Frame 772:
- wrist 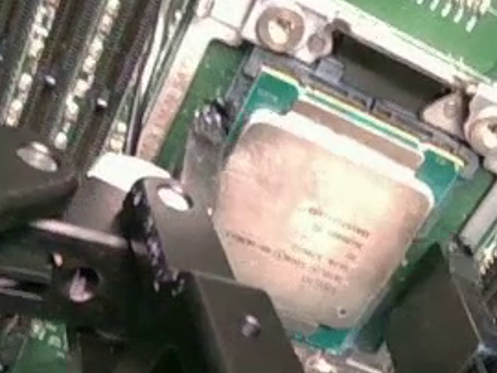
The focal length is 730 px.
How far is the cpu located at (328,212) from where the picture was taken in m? ~0.147 meters
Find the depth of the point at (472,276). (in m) ~0.144 meters
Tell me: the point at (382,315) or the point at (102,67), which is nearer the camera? the point at (102,67)
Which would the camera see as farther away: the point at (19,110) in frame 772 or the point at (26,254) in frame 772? the point at (19,110) in frame 772
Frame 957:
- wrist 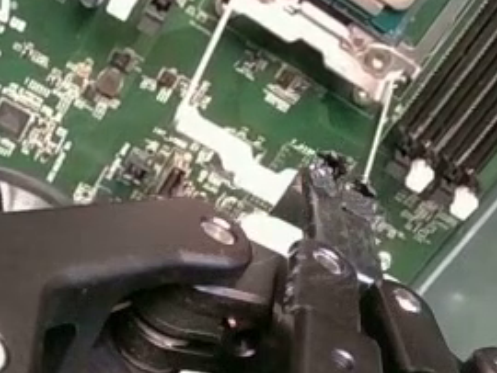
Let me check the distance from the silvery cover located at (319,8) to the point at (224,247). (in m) ~0.148 meters
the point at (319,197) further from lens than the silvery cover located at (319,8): no
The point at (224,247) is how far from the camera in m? ~0.112 meters
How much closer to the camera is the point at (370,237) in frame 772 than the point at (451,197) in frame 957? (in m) 0.114 meters
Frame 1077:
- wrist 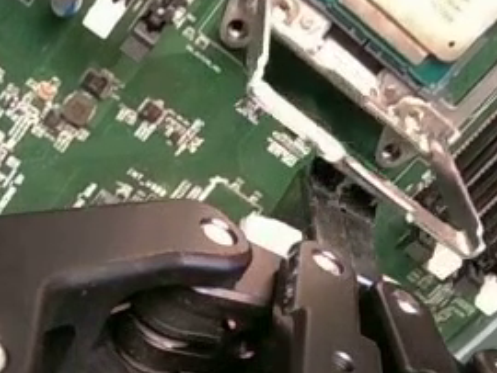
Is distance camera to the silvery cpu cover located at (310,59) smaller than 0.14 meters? no
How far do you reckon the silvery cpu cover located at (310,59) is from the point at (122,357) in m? ~0.106 meters
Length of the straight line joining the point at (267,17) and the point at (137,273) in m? ~0.106 meters
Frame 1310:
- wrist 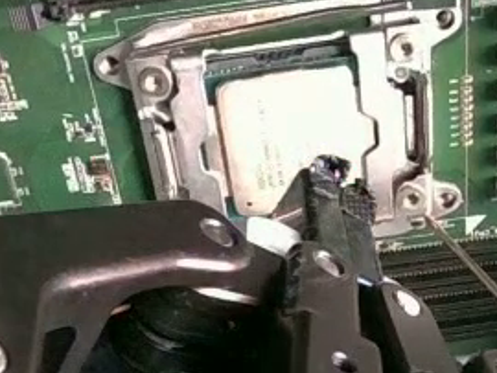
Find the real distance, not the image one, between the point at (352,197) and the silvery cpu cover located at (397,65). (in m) ~0.062 meters
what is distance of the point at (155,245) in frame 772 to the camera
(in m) ~0.102 meters
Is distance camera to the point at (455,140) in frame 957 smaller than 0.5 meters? yes
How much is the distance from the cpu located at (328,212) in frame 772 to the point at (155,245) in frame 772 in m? ~0.054 meters
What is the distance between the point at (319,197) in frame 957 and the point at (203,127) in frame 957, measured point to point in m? ~0.114 meters
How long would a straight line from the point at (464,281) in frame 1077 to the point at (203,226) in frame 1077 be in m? ~0.119 meters
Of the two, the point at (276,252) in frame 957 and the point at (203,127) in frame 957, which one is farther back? the point at (203,127) in frame 957
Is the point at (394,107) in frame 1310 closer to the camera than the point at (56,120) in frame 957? yes
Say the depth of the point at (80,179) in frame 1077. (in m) ~0.214 meters
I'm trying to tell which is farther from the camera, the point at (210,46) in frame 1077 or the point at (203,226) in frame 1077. the point at (210,46) in frame 1077
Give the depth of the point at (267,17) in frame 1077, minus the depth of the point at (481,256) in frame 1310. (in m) -0.050 meters
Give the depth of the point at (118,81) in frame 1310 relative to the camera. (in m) ~0.210 meters
